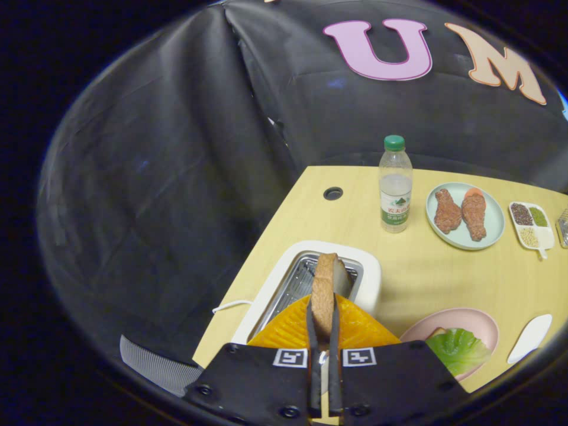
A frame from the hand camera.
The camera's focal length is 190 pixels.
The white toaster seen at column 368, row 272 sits 7 inches from the camera.
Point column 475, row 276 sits 8 inches from the camera.
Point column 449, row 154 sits 18 inches from the camera.
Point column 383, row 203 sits 13 inches from the camera.
